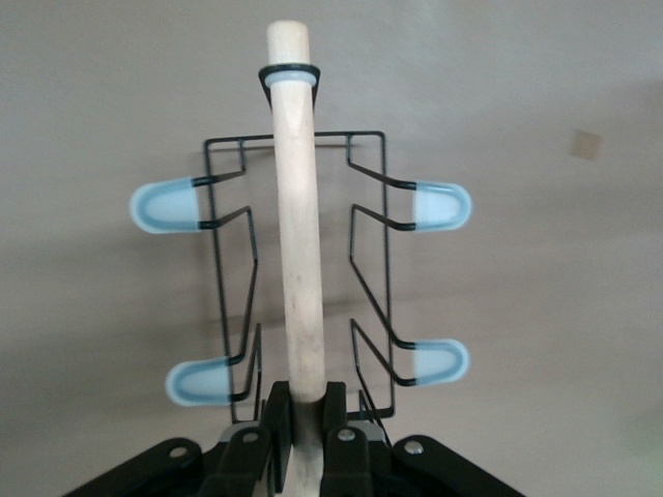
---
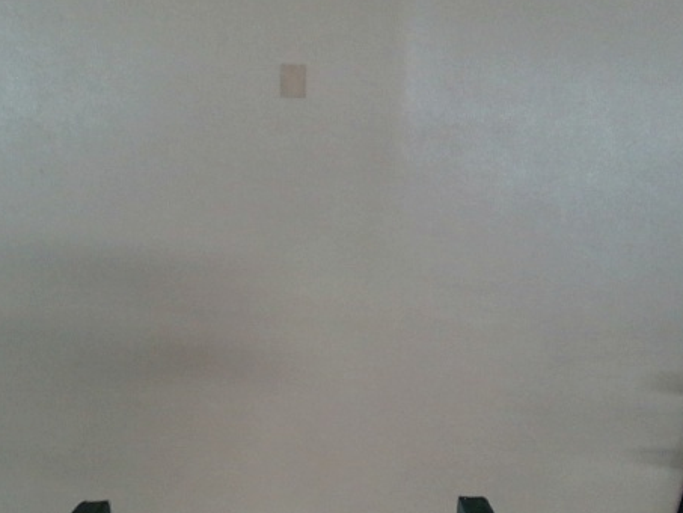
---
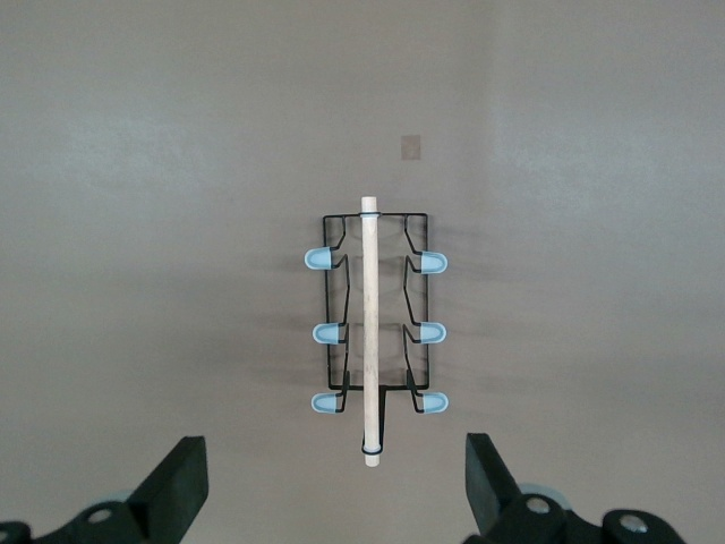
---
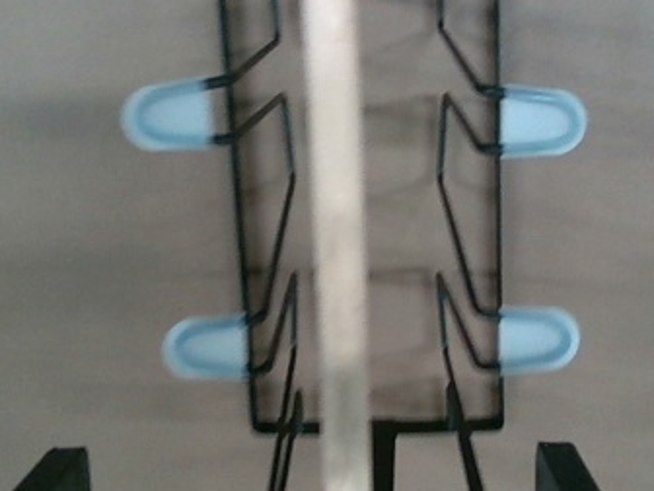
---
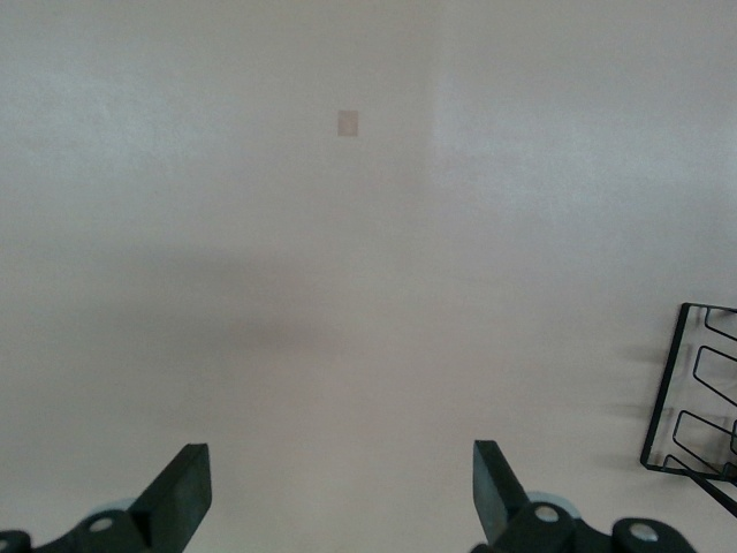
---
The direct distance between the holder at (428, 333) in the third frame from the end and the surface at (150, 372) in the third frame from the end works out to 40.6 centimeters.
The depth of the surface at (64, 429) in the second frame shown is 57.9 centimeters.
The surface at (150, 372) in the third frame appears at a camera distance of 60.0 centimeters.
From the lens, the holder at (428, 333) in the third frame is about 42.3 centimeters away.
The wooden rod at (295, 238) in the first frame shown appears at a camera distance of 13.6 centimeters.
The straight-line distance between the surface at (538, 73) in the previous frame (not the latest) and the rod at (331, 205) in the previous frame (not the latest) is 19.3 centimeters.
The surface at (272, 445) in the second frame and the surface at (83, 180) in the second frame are 31.8 centimeters apart.
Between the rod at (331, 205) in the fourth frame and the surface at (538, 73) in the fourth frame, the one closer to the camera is the rod at (331, 205) in the fourth frame.
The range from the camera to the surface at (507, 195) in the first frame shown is 36.9 centimeters.
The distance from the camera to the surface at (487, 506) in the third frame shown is 12.4 centimeters.
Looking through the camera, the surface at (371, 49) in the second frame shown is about 53.9 centimeters away.
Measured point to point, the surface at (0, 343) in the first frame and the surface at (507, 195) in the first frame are 45.7 centimeters apart.
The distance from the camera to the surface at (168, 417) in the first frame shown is 36.9 centimeters.
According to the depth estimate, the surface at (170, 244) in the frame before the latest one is 39.2 centimeters from the camera.
